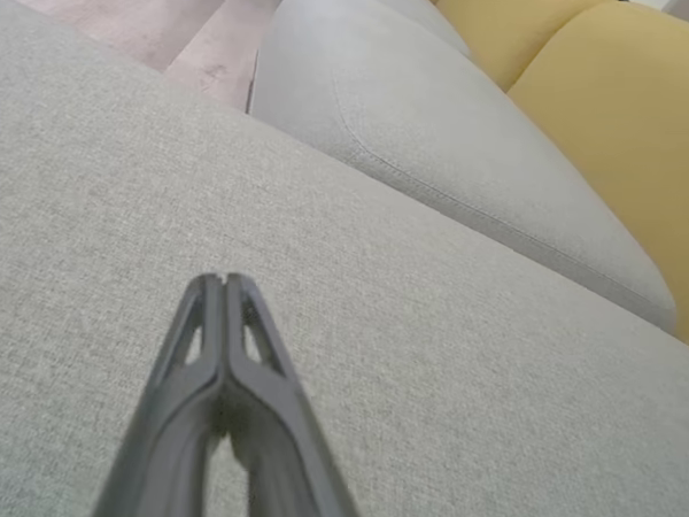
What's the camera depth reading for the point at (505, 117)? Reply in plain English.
Approximately 1.029 m.
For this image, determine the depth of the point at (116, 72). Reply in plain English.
The camera is 0.350 m from the point at (116, 72).
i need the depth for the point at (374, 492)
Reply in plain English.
About 0.205 m from the camera.
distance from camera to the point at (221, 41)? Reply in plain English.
Looks like 1.753 m.
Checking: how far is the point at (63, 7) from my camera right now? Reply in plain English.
Maybe 1.303 m.
